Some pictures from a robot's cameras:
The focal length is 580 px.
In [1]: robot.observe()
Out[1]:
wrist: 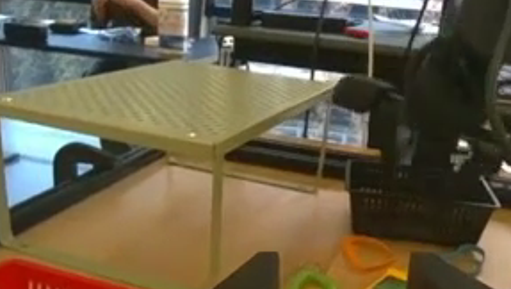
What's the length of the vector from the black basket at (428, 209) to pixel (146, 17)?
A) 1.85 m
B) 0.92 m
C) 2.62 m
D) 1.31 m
A
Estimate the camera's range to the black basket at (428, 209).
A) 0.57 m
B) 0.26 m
A
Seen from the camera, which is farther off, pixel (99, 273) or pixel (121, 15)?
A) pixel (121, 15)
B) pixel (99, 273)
A
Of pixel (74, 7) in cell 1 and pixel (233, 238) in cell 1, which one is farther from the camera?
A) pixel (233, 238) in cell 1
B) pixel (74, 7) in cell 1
B
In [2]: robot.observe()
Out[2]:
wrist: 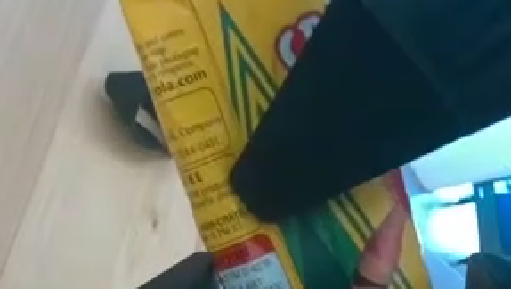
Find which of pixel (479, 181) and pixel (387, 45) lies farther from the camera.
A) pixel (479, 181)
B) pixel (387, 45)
A
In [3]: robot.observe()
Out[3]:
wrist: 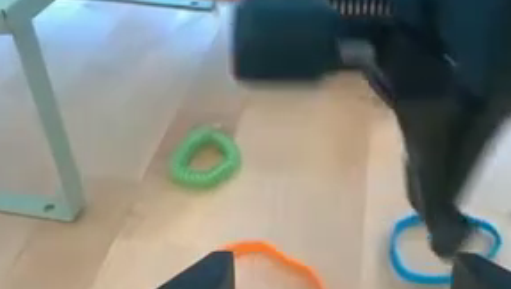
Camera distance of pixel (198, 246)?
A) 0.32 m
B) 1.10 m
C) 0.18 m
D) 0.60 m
A
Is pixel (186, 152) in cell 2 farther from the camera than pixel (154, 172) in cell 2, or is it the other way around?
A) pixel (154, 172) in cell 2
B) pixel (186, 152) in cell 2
A
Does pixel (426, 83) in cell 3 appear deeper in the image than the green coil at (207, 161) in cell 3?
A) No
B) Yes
A
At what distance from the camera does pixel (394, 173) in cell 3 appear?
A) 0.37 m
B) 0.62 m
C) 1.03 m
A
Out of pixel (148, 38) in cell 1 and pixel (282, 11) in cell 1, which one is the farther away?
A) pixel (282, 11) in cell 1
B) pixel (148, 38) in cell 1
B
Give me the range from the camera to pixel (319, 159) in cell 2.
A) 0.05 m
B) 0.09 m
B
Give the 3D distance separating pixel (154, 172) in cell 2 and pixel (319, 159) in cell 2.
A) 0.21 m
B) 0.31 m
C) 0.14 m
A
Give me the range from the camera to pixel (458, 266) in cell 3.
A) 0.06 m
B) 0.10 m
B
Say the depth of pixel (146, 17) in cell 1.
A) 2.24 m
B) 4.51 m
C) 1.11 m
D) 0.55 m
A
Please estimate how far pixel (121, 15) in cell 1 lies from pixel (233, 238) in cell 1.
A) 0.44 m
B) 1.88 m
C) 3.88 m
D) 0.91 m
B
